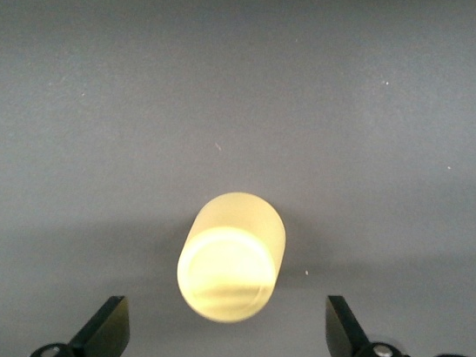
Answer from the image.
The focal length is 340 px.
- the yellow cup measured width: 5.7 cm.
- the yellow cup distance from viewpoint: 18.8 cm.
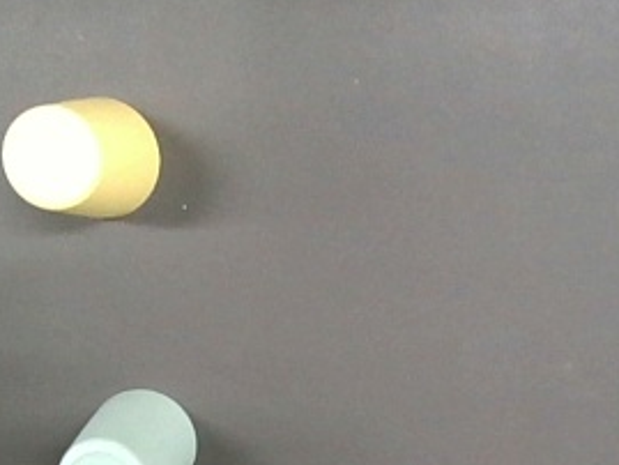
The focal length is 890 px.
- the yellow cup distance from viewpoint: 48.9 cm.
